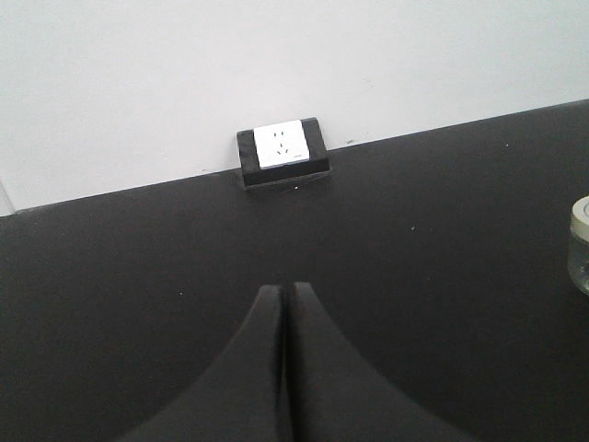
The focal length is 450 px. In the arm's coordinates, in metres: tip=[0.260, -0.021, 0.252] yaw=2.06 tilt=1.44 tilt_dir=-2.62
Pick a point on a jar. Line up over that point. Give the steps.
Jar: pixel (580, 216)
Spot straight below the gripper: below the picture
Error right in the picture ≈ 0.232 m
Error up in the picture ≈ 0.240 m
Picture right, in the arm's axes = (cos(yaw), sin(yaw)) = (cos(2.06), sin(2.06)) = (-0.470, 0.883)
Picture up, in the arm's axes = (-sin(yaw), cos(yaw)) = (-0.883, -0.470)
Move = error right × picture right + error up × picture up = 0.232 × (-0.470, 0.883) + 0.240 × (-0.883, -0.470) = (-0.321, 0.092) m
Goal = tip + move = (0.260, -0.021) + (-0.321, 0.092) = (-0.061, 0.071) m
Distance to move = √((-0.321)² + 0.092²) = 0.334 m
Already lined up (within 0.02 m)? 0.334 ≥ 0.02, so no
